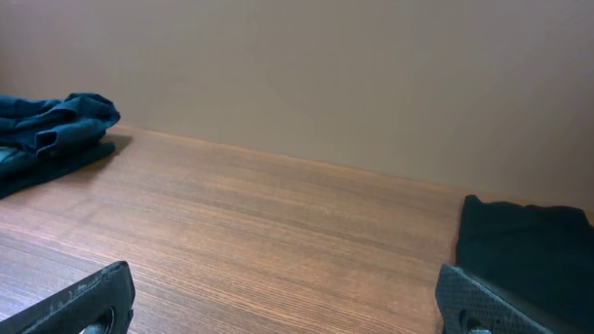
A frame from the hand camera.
<question>distance the point at (20, 73) and the plain beige wall seen at (324, 67)
(in centimeters)</question>
<answer>76.8</answer>
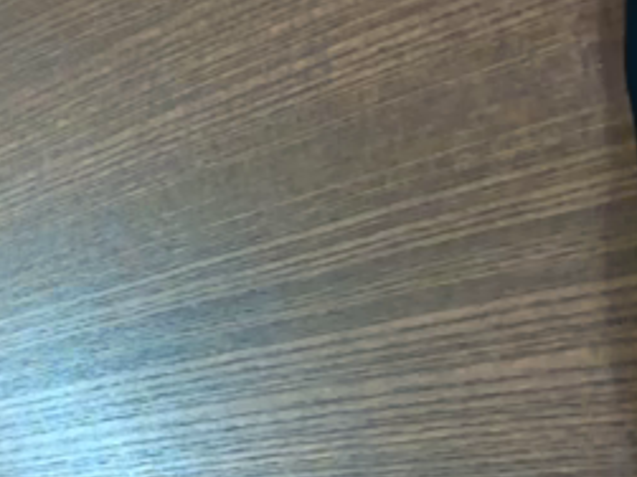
<question>distance the point at (633, 54) and the point at (161, 392)
(in centimeters)</question>
<answer>13.6</answer>
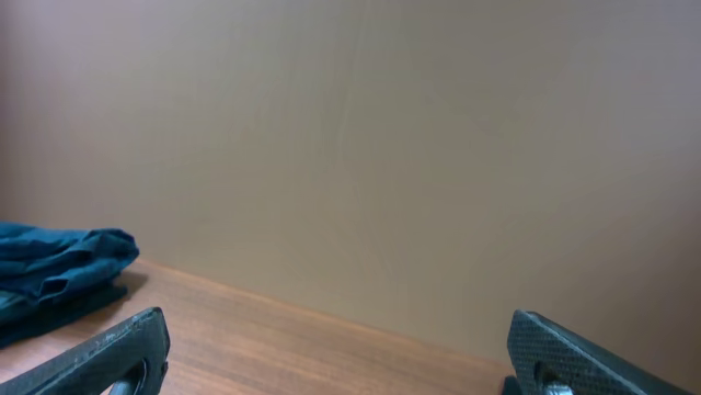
<question>distance the point at (616, 22) and the point at (376, 63)
(in centimeters)</question>
<answer>32.9</answer>
